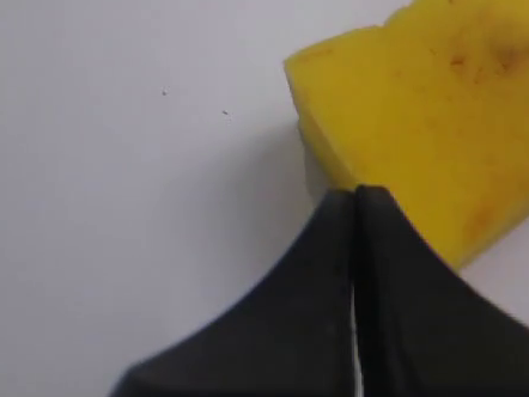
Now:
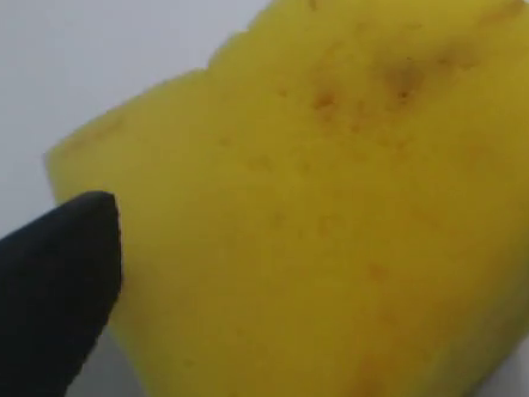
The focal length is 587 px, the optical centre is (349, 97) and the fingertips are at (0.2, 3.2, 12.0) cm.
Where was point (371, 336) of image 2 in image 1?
[485, 189]
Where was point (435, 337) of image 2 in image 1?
[518, 193]
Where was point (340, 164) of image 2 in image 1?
[467, 100]
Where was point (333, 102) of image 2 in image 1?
[463, 62]
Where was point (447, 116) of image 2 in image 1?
out of view
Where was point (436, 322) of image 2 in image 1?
[519, 187]
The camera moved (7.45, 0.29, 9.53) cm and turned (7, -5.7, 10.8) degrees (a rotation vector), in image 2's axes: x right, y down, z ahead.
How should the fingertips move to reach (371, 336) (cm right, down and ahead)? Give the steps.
In image 1: (485, 189)
Lens distortion: small
Corrected for the turn = (485, 189) rotated by (-7, 5.7, -10.8) degrees = (575, 233)
Shift in x = 575 − 371 = 204 px
Pixels from centre = 575 − 349 = 226 px
Depth = (focal length × move right − pixels from centre × move ahead) ÷ shift = (587 × 7.45 − 226 × 9.53) ÷ 204 = (4373.15 − 2153.78) ÷ 204 = 2219.37 ÷ 204 = 10.9 cm
Right of the camera = (x − centre x) × depth ÷ focal length = (371 − 349) × 10.9 ÷ 587 = 0.4 cm
Down from the camera = (y − centre y) × depth ÷ focal length = (336 − 97) × 10.9 ÷ 587 = 4.4 cm
Offset = (right, down, depth) − fingertips = (0.4, 4.4, 10.9) − (0.2, 3.2, 12.0) = (0.2, 1.2, -1.1) cm
If I closed now, would that point be between the fingertips? yes
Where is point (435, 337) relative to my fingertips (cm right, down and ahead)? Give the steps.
In image 1: (518, 193)
Lens distortion: small
Corrected for the turn = (518, 193) rotated by (-7, 5.7, -10.8) degrees = (611, 231)
Shift in x = 611 − 435 = 176 px
Pixels from centre = 611 − 349 = 262 px
Depth = (focal length × move right − pixels from centre × move ahead) ÷ shift = (587 × 7.45 − 262 × 9.53) ÷ 176 = (4373.15 − 2496.86) ÷ 176 = 1876.29 ÷ 176 = 10.7 cm
Right of the camera = (x − centre x) × depth ÷ focal length = (435 − 349) × 10.7 ÷ 587 = 1.6 cm
Down from the camera = (y − centre y) × depth ÷ focal length = (337 − 97) × 10.7 ÷ 587 = 4.4 cm
Offset = (right, down, depth) − fingertips = (1.6, 4.4, 10.7) − (0.2, 3.2, 12.0) = (1.4, 1.2, -1.3) cm
If I closed now, would that point be between the fingertips? yes
